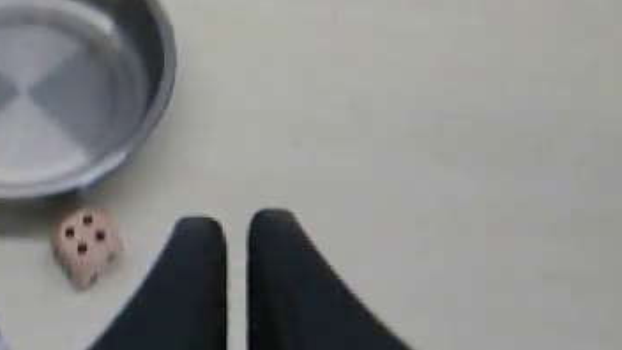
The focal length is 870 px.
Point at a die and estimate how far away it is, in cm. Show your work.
Position in the image: (87, 243)
Opposite edges: (67, 215), (103, 271)
Size in pixels = √((103 − 67)² + (271 − 215)²) = 67 px
Real size ≈ 3.6 cm
Distance from the camera = focal length × real size ÷ size in pixels = 870 × 3.6 ÷ 67 = 46.7 cm
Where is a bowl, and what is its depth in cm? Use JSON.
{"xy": [16, 57], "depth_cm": 54.9}
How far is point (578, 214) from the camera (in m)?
0.536
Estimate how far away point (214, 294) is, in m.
0.093
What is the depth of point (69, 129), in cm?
52.5
